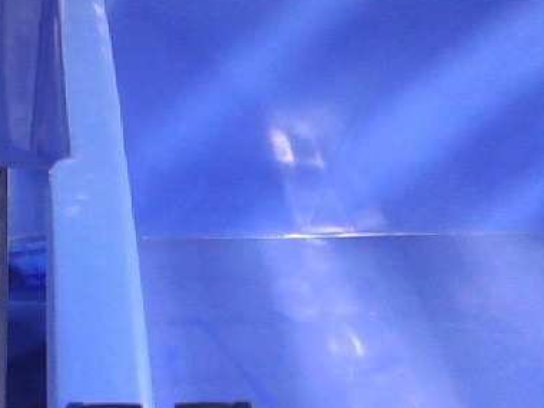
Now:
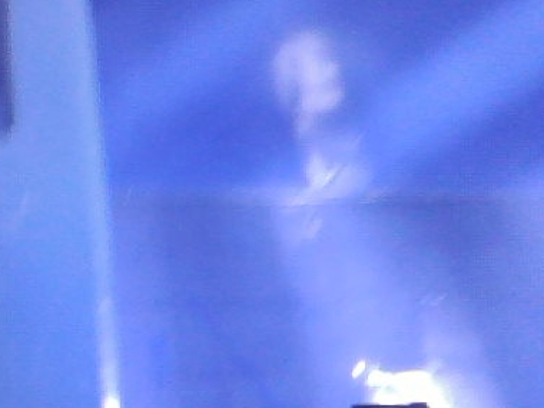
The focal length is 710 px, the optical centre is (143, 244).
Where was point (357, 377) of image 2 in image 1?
[341, 375]
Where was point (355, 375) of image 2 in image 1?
[340, 374]
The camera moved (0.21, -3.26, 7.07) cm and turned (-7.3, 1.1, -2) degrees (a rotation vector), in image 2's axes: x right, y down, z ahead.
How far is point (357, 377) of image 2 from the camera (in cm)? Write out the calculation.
In image 1: (341, 375)
Lens distortion: small
Without the rotation = (341, 375) rotated by (7.3, -1.1, 2) degrees = (320, 289)
Disparity in y = 289 − 377 = -88 px
Pixels from centre = 289 − 244 = 45 px
Depth = (focal length × move down − pixels from centre × move ahead) / disparity = (710 × (-3.26) − 45 × 7.07) / (-88) = (-2314.6 − 318.15) / (-88) = -2632.75 / (-88) = 29.9 cm
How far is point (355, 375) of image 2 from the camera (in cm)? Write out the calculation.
In image 1: (340, 374)
Lens distortion: small
Without the rotation = (340, 374) rotated by (7.3, -1.1, 2) degrees = (319, 288)
Disparity in y = 288 − 375 = -87 px
Pixels from centre = 288 − 244 = 44 px
Depth = (focal length × move down − pixels from centre × move ahead) / disparity = (710 × (-3.26) − 44 × 7.07) / (-87) = (-2314.6 − 311.08) / (-87) = -2625.68 / (-87) = 30.2 cm
